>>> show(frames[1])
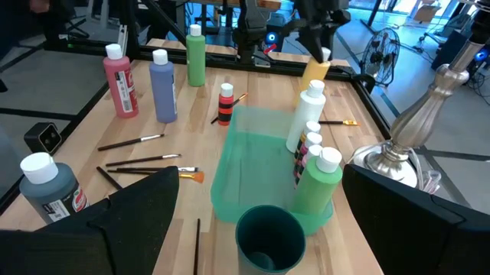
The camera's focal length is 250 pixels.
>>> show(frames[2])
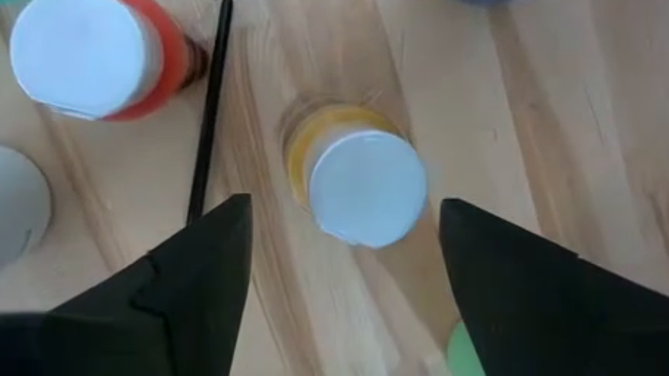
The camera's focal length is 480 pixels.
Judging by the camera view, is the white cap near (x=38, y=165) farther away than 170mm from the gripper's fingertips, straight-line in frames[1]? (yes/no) Yes.
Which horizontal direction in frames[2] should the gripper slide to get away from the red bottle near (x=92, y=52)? Right.
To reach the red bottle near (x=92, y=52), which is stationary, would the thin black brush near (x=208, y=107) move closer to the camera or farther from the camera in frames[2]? Closer.
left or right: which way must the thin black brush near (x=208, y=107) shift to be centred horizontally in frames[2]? Right.
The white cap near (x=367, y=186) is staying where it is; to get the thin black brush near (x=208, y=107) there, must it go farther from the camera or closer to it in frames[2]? Closer.
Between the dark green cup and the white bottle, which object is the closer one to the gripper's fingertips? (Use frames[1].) The dark green cup.
